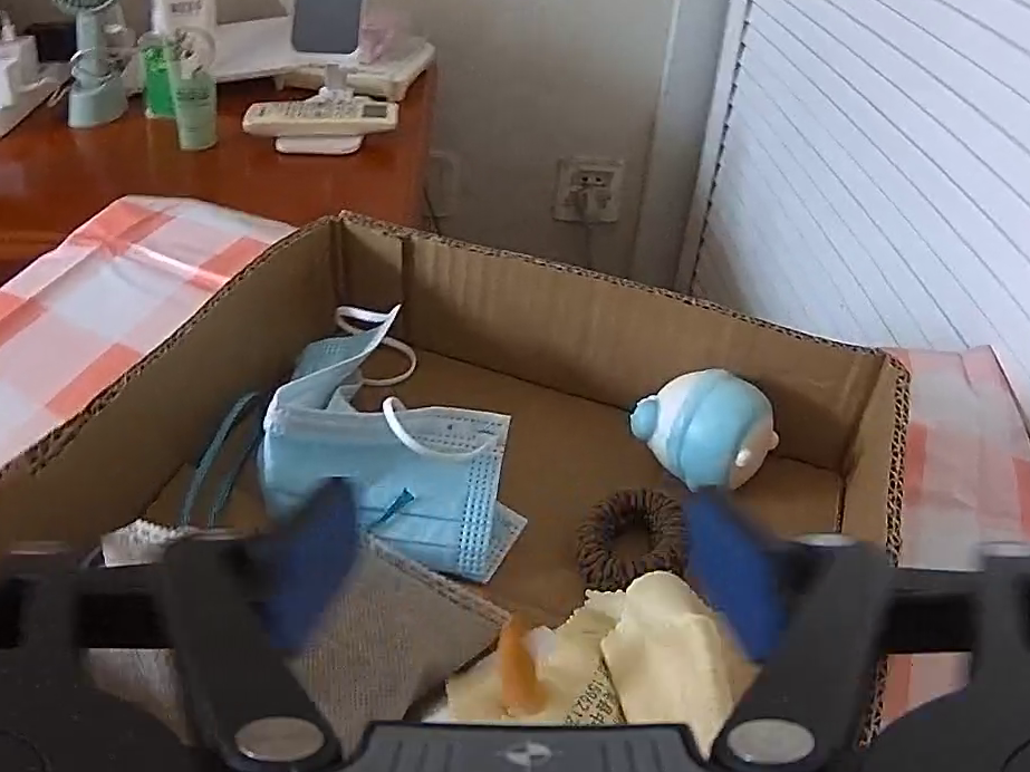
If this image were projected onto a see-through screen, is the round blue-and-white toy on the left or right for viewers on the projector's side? Right
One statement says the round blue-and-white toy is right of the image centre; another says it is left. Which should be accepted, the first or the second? The first
